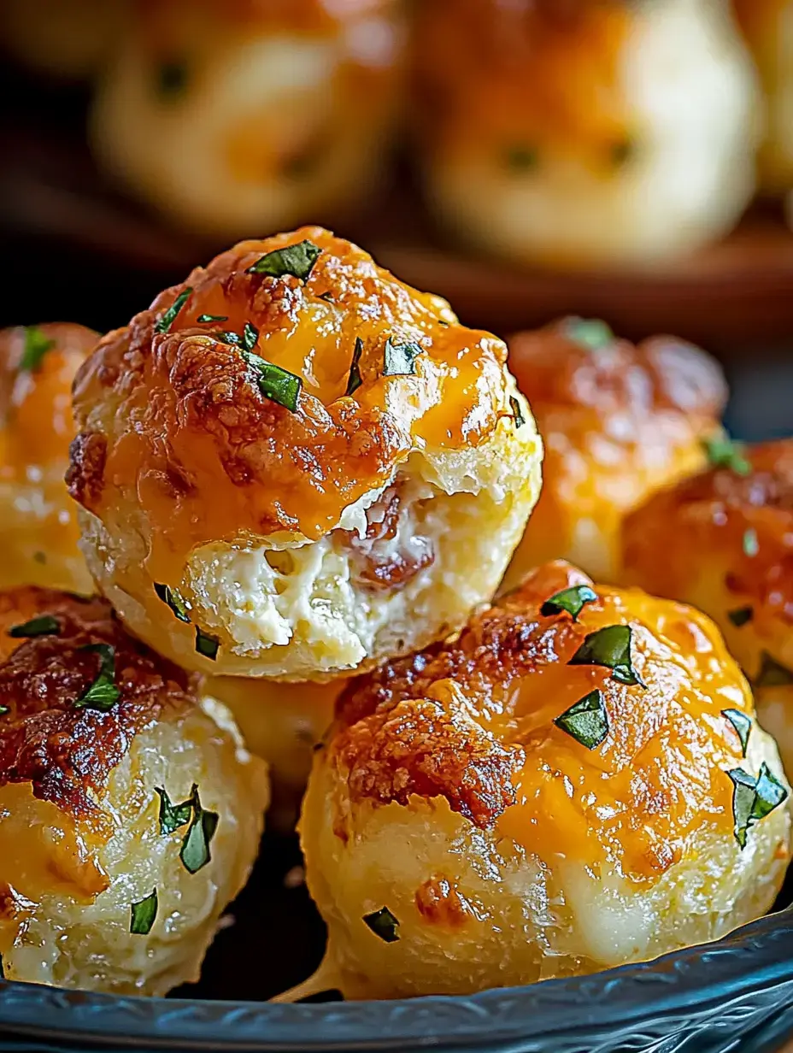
The cheese ball near x=540, y=798 is approximately 2 inches in width.
